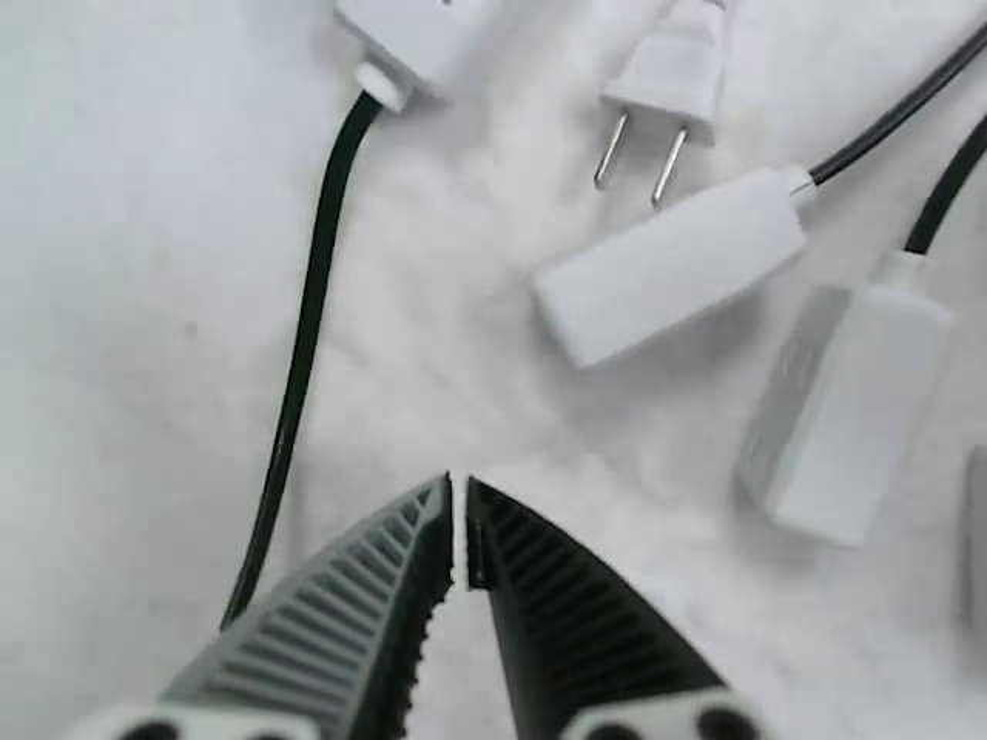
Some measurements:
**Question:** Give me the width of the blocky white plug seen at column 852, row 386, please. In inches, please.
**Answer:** Probably around 1 inch.

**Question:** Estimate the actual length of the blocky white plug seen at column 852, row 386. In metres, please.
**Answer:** My estimate is 0.06 metres.

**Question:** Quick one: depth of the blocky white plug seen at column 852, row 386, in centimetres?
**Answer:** Approximately 13 centimetres.

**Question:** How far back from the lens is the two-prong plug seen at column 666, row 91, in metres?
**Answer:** Roughly 0.13 metres from the viewpoint.

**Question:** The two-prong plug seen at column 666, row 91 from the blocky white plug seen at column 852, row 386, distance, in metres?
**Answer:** The distance is about 0.06 metres.

